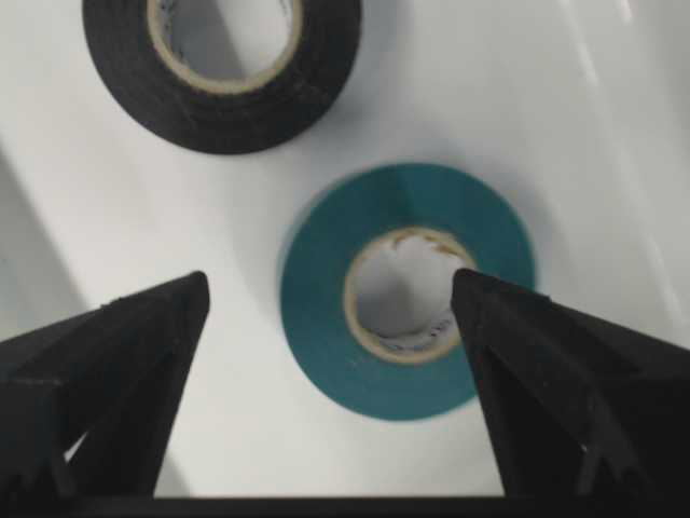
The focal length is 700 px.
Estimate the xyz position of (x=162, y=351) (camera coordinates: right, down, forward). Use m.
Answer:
(-0.033, 0.015, 0.130)

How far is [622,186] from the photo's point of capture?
21.1 cm

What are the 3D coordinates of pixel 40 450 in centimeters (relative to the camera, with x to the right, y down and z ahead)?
(-3.8, 2.3, 8.8)

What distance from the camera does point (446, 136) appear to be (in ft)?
0.663

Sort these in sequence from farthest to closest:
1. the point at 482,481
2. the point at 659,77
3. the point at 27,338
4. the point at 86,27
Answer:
the point at 482,481, the point at 659,77, the point at 86,27, the point at 27,338

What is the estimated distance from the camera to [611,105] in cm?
20.5

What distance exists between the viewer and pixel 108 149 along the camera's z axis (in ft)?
0.626

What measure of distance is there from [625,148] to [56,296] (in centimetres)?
17.0

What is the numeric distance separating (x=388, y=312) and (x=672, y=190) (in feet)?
0.298

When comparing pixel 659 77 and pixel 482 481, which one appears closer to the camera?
pixel 659 77

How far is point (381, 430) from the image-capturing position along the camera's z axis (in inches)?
8.40

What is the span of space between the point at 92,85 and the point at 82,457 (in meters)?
0.109

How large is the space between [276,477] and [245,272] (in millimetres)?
64

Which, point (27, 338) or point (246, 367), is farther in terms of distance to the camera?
point (246, 367)

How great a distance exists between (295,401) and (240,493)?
0.033 meters

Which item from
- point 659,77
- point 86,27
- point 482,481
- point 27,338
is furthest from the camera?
point 482,481

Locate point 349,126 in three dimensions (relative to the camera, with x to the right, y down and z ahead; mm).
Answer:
(2, -40, 198)

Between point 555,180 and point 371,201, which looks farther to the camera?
point 555,180

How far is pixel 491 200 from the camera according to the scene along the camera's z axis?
186 millimetres

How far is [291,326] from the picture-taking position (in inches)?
7.27

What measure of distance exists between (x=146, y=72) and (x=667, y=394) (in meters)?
0.137

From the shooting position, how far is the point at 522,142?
20.5cm

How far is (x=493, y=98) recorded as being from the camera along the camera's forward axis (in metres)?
0.202
